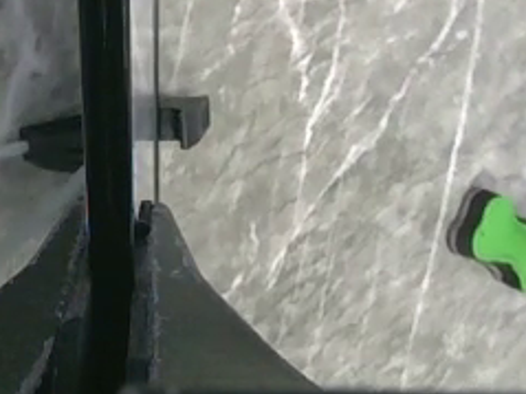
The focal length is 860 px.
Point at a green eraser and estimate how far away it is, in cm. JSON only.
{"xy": [489, 234], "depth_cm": 45.6}
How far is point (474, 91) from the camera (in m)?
0.456
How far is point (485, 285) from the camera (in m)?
0.496
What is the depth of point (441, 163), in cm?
45.3
